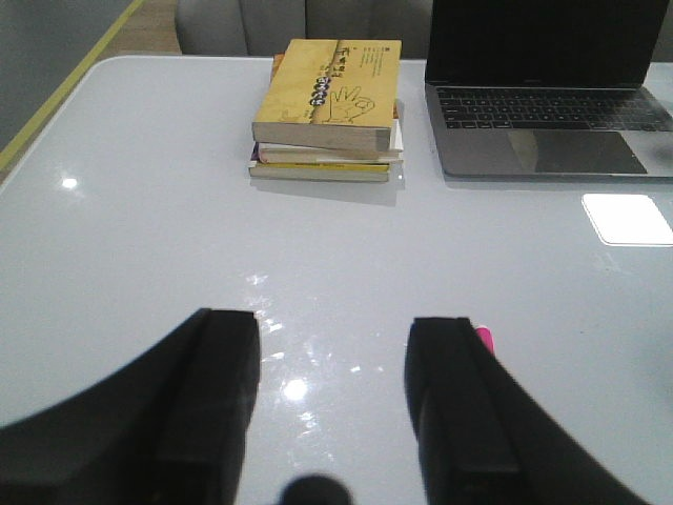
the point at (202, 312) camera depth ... 11.2 cm
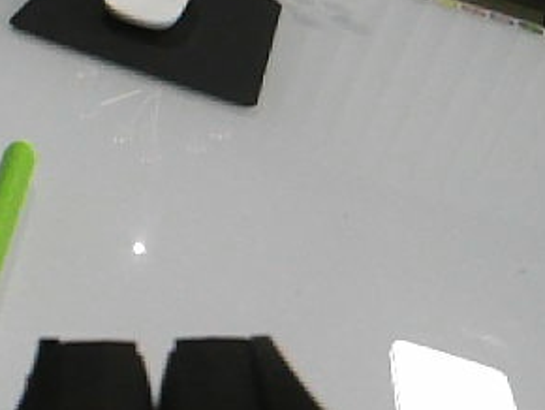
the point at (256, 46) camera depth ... 66.0 cm
